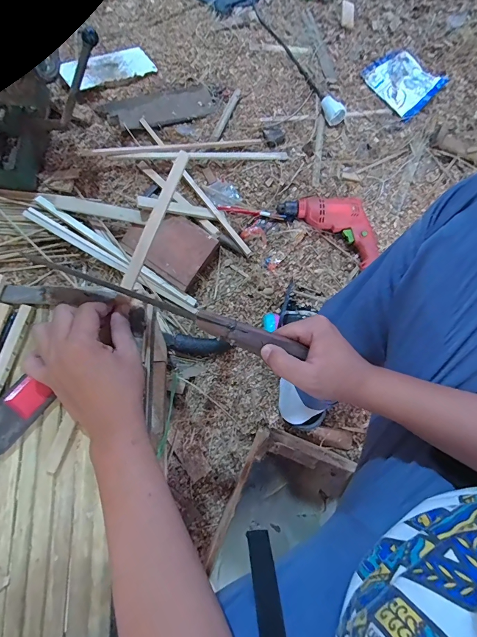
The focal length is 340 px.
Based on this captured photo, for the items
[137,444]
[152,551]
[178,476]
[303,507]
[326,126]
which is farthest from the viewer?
[326,126]

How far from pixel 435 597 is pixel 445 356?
26.1 cm

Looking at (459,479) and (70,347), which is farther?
(459,479)

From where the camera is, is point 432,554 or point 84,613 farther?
point 84,613

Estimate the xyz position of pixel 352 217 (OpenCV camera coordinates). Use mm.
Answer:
(254, -226, 757)

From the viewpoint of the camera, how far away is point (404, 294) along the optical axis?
17.05 inches

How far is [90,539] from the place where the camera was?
34.3cm

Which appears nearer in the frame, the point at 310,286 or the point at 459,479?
the point at 459,479

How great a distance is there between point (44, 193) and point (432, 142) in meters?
0.912

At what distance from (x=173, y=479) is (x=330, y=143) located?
86.1 centimetres

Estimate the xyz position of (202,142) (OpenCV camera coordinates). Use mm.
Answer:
(-89, -432, 833)

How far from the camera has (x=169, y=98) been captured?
83.9cm

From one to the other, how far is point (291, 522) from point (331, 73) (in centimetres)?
103.7

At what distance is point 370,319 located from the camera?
48.2 centimetres

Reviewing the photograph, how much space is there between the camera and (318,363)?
1.098ft

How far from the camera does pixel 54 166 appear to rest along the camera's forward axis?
0.751 m

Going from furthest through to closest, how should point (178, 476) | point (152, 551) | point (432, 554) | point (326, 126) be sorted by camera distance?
point (326, 126) > point (178, 476) > point (152, 551) > point (432, 554)

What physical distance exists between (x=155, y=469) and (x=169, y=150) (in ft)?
2.431

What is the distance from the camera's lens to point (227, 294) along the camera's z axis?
773mm

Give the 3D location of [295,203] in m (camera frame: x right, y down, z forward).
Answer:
(0.132, -0.263, 0.779)

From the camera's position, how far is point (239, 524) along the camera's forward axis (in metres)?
0.507

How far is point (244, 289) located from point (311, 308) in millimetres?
157

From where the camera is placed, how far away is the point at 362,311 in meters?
0.491
